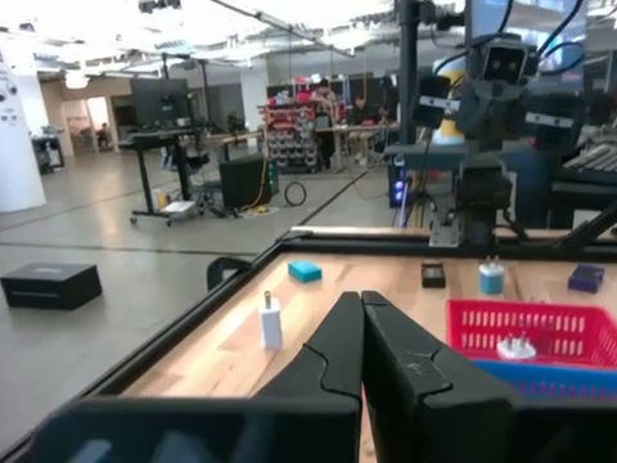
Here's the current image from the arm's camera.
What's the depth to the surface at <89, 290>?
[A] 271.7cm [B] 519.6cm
A
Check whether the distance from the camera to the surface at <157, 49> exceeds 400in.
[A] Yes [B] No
B
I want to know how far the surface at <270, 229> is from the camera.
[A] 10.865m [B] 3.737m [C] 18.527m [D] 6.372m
B
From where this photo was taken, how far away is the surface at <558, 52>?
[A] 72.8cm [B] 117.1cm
B
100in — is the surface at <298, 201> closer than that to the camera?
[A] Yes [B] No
B
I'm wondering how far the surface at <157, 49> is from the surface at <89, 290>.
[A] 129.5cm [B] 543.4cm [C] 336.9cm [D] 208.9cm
C
